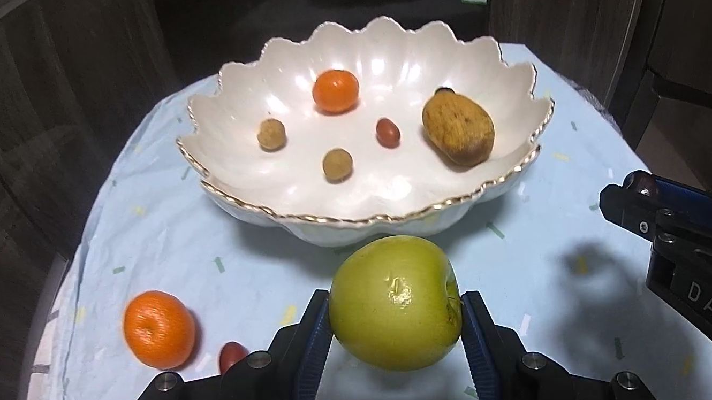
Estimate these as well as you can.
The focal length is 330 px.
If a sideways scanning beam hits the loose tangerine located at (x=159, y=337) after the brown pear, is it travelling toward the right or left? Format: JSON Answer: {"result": "left"}
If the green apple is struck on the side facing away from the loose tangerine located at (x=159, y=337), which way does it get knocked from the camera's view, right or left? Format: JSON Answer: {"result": "left"}
